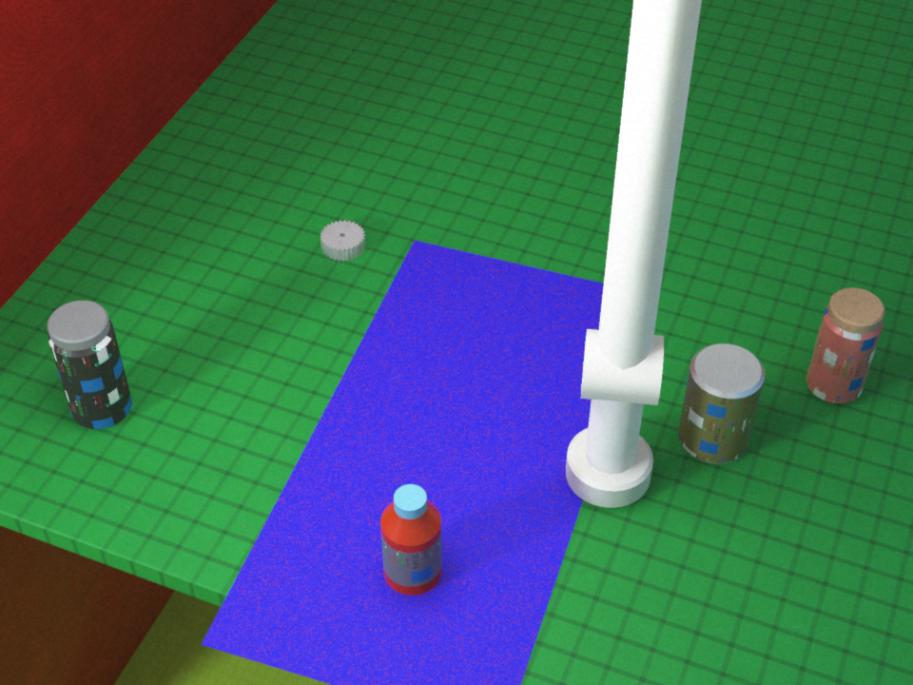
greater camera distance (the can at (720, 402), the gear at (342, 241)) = gear
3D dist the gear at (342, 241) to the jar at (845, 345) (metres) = 0.6
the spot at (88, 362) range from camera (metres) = 1.4
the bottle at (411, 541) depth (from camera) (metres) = 1.3
